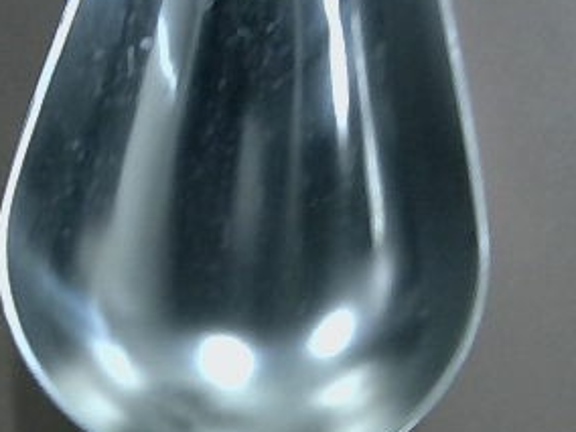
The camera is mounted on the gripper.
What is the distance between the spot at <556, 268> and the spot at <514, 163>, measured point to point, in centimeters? Straight line: 3 cm.
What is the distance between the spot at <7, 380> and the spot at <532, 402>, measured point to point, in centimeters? Straight line: 13 cm.
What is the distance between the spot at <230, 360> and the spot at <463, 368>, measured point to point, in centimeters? Straight line: 6 cm.
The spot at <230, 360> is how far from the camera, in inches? Around 8 in.
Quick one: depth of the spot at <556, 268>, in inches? Looks like 9 in.
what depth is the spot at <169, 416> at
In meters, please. It's roughly 0.20 m from the lens.
